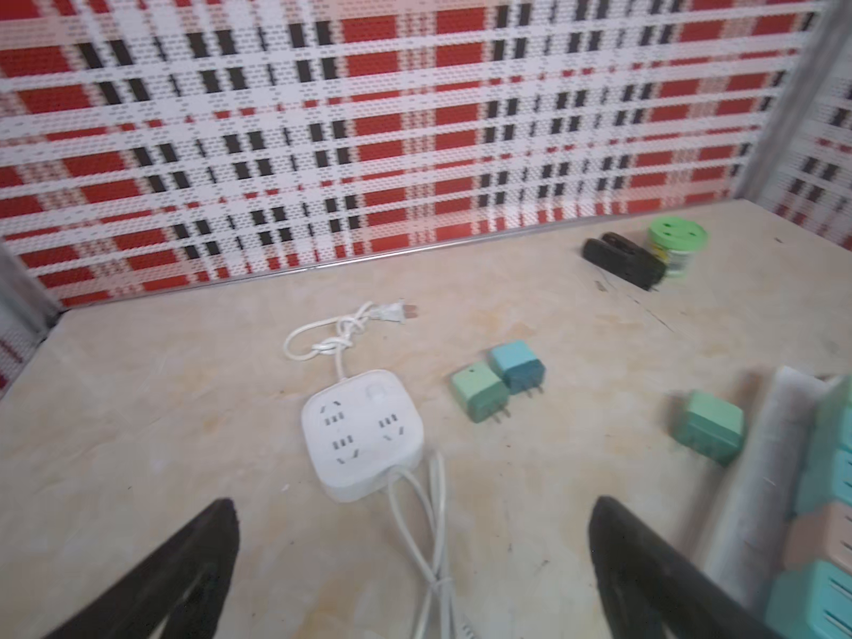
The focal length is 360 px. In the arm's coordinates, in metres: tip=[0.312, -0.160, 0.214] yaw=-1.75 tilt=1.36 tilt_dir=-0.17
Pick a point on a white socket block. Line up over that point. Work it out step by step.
White socket block: at (361, 432)
Spot straight below the gripper: below the image
Offset right in the image ≈ -0.049 m
Offset up in the image ≈ 0.145 m
Image right, in the arm's axes = (cos(yaw), sin(yaw)) = (cos(-1.75), sin(-1.75)) = (-0.178, -0.984)
Image up, in the arm's axes = (-sin(yaw), cos(yaw)) = (0.984, -0.178)
Move = offset right * image right + offset up * image up = -0.049 * (-0.178, -0.984) + 0.145 * (0.984, -0.178) = (0.151, 0.022) m
Target = tip + move = (0.312, -0.160) + (0.151, 0.022) = (0.463, -0.138) m
Distance to move = sqrt(0.151^2 + 0.022^2) = 0.153 m
Lined up to begin with (within 0.02 m)? 0.153 >= 0.02, so no
